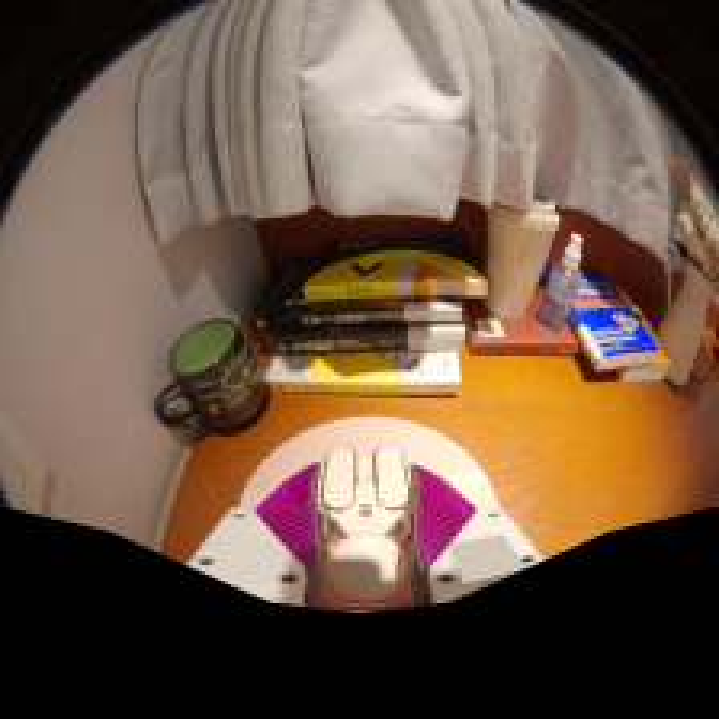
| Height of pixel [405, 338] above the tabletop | 47 mm. |
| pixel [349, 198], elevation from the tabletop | 203 mm. |
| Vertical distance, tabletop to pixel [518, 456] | 0 mm. |
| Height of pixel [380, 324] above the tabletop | 56 mm. |
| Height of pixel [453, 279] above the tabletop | 94 mm. |
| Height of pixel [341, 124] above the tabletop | 254 mm. |
